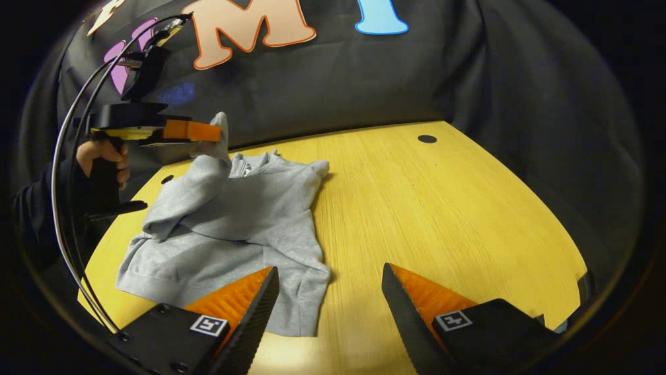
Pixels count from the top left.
Query: The surface at (413,198) closer than 20 centimetres to the lens? Reply YES or NO.
Result: NO
Query: how far away is the surface at (489,140) from the camera in this shot
Give it in centimetres. A rough figure will do. Write numbers in words.
Result: seventy centimetres
Query: Hey, which is nearer the camera, the surface at (392,270) or the surface at (256,289)?
Result: the surface at (256,289)
Query: Who is nearer to the camera, the surface at (324,235) or the surface at (430,55)?
Result: the surface at (324,235)
Query: Estimate the camera's range to the surface at (281,311). Give it in centimetres. A rough figure will do. Write numbers in words.
Result: twenty-one centimetres
